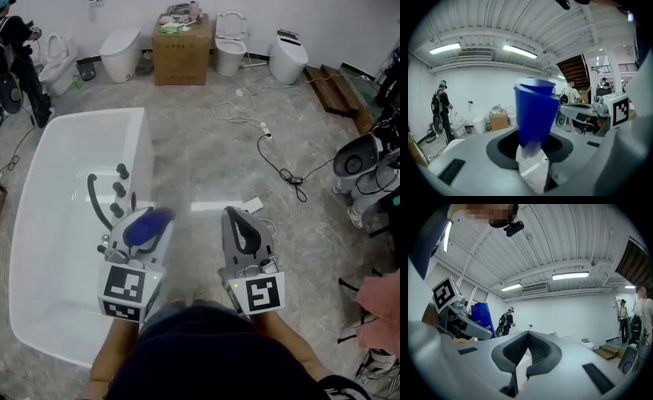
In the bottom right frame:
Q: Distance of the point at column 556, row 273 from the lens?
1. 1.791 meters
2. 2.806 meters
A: 1
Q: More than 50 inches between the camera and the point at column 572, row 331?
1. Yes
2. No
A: 1
